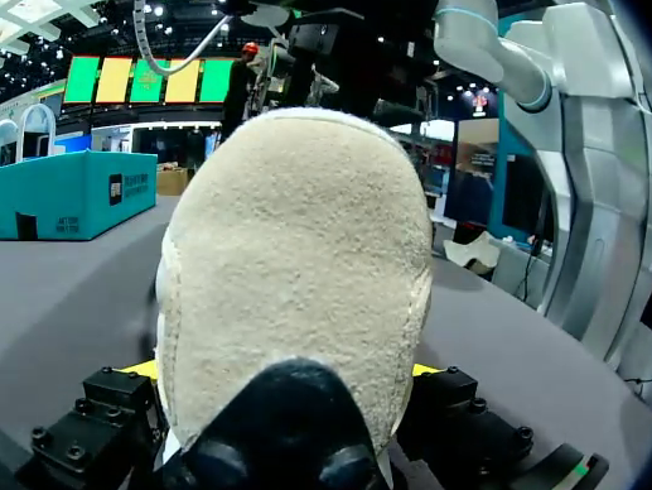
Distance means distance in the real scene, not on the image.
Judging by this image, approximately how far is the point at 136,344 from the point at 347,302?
15.6cm

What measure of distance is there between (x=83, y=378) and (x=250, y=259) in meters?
0.14

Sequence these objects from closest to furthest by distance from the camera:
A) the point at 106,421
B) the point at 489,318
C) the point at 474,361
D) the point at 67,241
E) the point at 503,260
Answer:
1. the point at 106,421
2. the point at 474,361
3. the point at 489,318
4. the point at 67,241
5. the point at 503,260

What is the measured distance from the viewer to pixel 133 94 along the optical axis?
347.3 cm

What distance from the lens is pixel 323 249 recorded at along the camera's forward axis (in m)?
0.05

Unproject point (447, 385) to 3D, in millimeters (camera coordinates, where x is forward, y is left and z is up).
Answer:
(69, -39, -42)

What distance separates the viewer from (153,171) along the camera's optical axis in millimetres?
556

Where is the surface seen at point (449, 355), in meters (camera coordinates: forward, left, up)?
(0.175, -0.096, -0.081)

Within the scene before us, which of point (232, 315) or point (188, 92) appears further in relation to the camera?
point (188, 92)

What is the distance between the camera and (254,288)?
50mm

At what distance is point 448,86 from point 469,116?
69.3 centimetres

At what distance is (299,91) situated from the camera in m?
0.16

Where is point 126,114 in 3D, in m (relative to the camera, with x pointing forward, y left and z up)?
(3.531, 3.609, 2.576)

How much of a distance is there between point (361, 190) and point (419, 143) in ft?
9.52

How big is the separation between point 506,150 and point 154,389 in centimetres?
262.0

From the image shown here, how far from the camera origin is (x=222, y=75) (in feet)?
12.19

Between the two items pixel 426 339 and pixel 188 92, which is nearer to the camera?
pixel 426 339

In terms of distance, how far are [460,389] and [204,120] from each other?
4885 millimetres

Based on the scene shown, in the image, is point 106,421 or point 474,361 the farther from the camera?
point 474,361

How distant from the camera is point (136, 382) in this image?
5.5cm

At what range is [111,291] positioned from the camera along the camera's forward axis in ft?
0.60

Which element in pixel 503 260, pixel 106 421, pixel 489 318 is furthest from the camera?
pixel 503 260

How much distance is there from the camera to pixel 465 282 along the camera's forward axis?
0.34m
